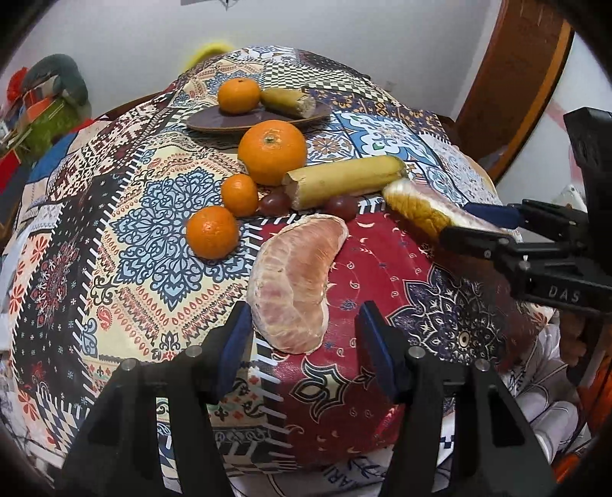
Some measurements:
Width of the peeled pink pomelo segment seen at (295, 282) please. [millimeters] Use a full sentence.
The peeled pink pomelo segment seen at (295, 282) is approximately 45 millimeters in width.
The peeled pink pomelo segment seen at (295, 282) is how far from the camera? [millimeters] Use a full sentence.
In camera coordinates, the peeled pink pomelo segment seen at (295, 282) has a depth of 126 millimeters.
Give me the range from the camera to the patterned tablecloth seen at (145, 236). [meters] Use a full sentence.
The camera is separated from the patterned tablecloth seen at (145, 236) by 0.152 meters.
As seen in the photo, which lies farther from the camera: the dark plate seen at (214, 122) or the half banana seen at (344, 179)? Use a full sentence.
As for the dark plate seen at (214, 122) and the half banana seen at (344, 179), the farther away is the dark plate.
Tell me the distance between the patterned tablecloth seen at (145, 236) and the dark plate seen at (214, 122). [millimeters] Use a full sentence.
Taking depth into account, the patterned tablecloth seen at (145, 236) and the dark plate seen at (214, 122) are 190 millimeters apart.
